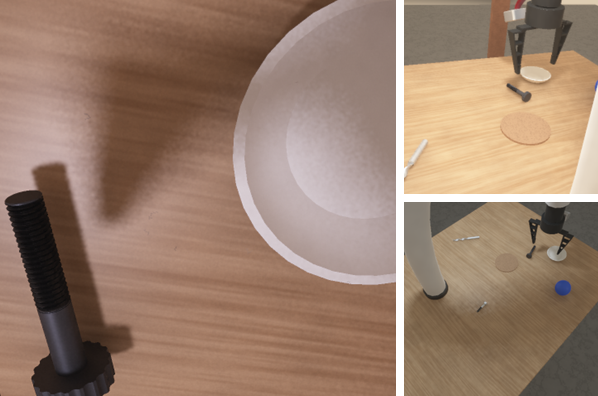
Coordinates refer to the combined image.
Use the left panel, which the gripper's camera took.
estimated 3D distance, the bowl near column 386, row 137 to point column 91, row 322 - 4 inches
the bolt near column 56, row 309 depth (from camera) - 6 inches
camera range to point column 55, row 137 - 6 inches
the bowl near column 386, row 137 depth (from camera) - 5 inches
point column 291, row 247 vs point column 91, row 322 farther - point column 91, row 322
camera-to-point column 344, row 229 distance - 6 inches
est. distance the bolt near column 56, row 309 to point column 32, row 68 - 3 inches
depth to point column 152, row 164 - 6 inches
